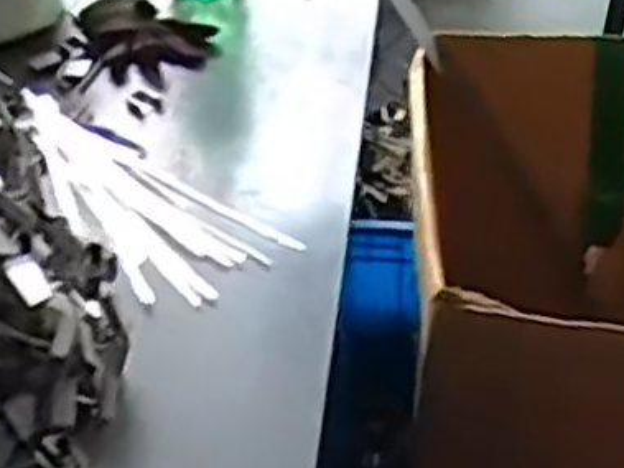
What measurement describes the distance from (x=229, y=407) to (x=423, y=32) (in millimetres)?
578

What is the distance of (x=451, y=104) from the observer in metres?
1.258

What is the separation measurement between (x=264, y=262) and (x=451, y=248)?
45.3 cm

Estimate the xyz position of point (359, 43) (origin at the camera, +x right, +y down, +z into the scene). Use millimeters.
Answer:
(64, -256, 1443)

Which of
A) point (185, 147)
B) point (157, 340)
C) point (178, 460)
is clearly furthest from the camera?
point (185, 147)

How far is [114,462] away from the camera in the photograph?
808 mm

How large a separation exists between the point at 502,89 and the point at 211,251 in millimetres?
436

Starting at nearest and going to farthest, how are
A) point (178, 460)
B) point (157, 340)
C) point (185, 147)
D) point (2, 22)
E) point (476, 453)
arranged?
point (178, 460) < point (157, 340) < point (476, 453) < point (185, 147) < point (2, 22)

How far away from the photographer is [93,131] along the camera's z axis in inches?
47.37

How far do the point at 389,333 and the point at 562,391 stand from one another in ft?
2.064

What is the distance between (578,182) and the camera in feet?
4.395

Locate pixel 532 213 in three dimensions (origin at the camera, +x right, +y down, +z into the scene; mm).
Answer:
(281, -26, 1363)

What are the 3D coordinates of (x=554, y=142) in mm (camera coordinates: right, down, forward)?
(293, -110, 1293)

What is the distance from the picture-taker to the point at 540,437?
3.251 ft

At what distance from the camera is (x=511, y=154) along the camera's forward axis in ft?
4.268

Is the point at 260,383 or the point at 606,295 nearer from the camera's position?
the point at 260,383

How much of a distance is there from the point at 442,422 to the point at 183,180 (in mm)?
356

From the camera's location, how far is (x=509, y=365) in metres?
0.928

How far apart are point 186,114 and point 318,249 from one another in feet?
1.053

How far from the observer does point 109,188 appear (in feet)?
3.599

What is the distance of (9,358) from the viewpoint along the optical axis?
0.721 m

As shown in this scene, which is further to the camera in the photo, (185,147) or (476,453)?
(185,147)
